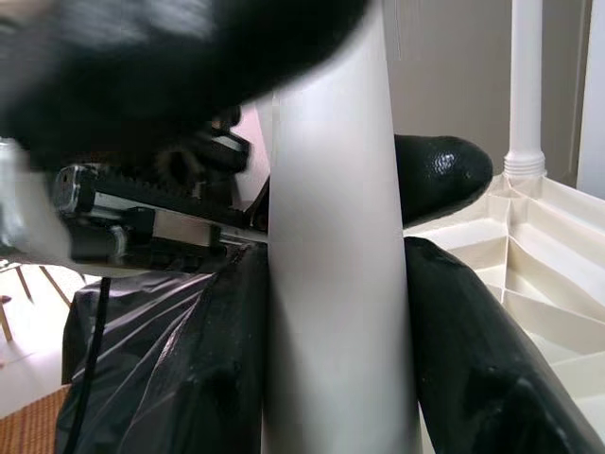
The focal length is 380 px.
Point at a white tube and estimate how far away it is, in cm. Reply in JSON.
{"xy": [341, 397], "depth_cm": 7.0}
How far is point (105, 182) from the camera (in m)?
0.095
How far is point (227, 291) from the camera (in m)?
0.072
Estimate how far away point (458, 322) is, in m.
0.064
